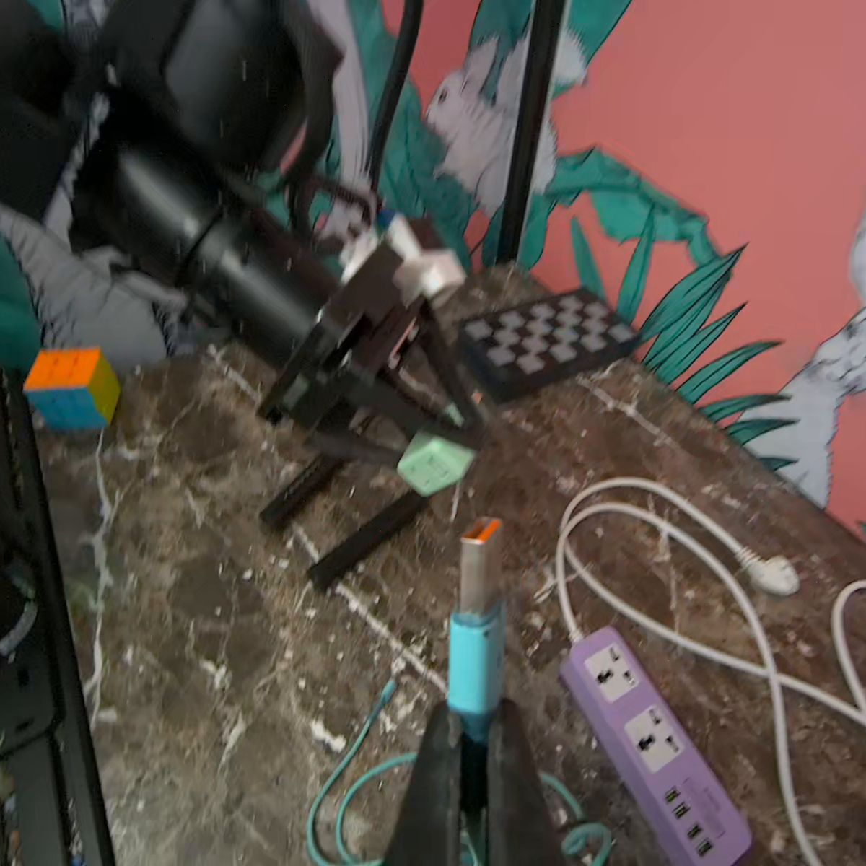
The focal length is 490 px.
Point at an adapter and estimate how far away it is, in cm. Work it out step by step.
Pixel: (433, 461)
Edges: (408, 446), (459, 480)
Size in the image = √((459 − 408)² + (480 − 446)²) = 61 px
Physical size ≈ 3.2 cm
Distance = focal length × physical size / size in the image = 490 × 3.2 / 61 = 25.7 cm
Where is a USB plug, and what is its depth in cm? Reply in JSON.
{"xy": [478, 592], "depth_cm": 8.4}
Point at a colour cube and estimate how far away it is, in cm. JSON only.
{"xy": [74, 386], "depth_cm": 47.7}
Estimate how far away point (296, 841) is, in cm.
32.4
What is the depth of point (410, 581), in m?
0.45
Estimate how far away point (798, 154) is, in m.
0.51
